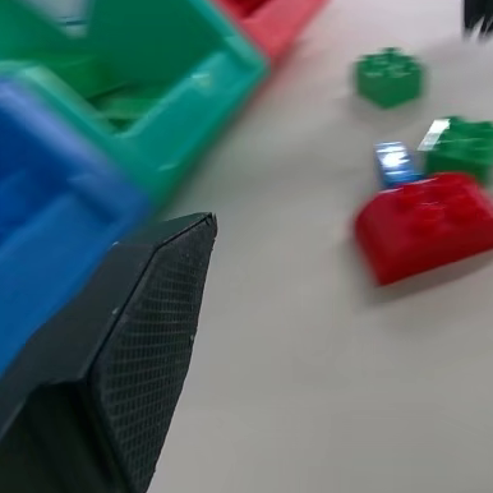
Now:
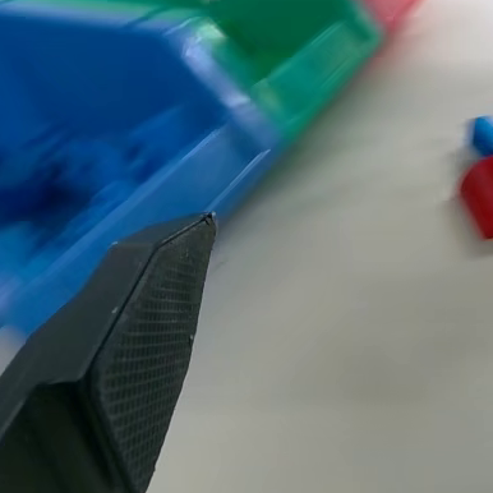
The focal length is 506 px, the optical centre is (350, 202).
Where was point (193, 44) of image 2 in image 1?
[26, 100]
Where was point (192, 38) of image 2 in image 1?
[24, 94]
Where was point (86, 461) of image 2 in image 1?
on the gripper
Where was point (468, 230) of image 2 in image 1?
[365, 274]
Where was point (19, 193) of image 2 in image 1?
out of view
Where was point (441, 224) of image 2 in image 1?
[336, 269]
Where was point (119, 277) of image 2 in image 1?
on the gripper
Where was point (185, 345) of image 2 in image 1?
on the gripper
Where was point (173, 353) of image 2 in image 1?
on the gripper
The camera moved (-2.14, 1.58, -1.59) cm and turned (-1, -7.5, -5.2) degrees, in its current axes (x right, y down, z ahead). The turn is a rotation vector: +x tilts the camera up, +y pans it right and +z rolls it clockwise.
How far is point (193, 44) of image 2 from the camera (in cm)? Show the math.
Same point in image 1: (26, 100)
Lens distortion: too large to triangulate
Depth: about 19.4 cm
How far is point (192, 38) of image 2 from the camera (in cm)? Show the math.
Same point in image 1: (24, 94)
Lens distortion: too large to triangulate
Depth: about 19.4 cm
